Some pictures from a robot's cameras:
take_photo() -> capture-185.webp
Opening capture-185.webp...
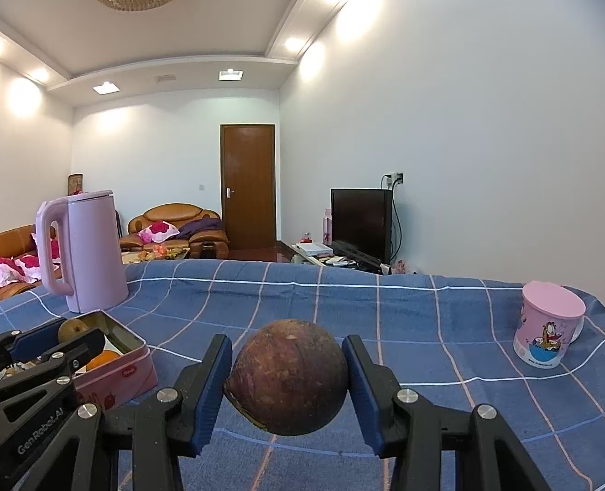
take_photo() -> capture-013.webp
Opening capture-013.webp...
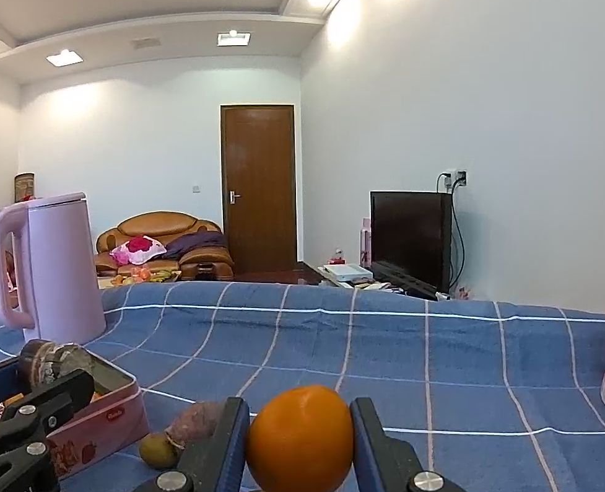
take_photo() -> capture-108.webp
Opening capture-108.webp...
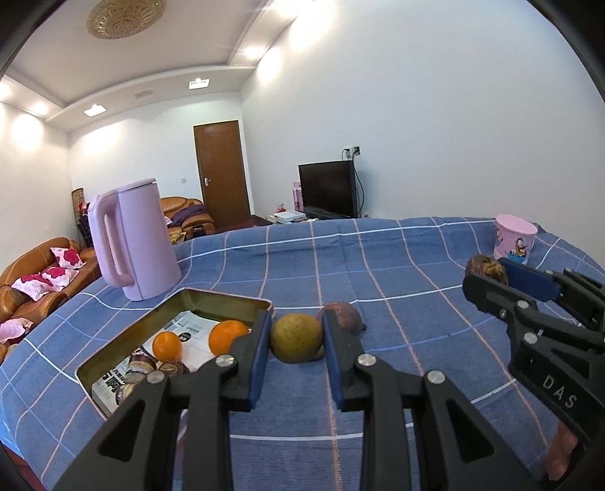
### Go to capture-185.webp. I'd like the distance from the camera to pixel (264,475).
5.7 inches.

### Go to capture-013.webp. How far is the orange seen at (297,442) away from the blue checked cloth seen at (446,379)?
12.3 inches.

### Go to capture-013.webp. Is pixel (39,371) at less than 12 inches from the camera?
Yep.

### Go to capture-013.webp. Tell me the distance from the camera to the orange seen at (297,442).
3.7 inches.

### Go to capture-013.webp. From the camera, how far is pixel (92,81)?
150.4 inches.

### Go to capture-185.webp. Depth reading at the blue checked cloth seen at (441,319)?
13.8 inches.

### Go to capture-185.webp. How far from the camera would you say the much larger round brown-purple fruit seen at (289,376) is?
3.4 inches.

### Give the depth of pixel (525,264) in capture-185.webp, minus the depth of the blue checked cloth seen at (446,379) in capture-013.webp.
19.8 inches.

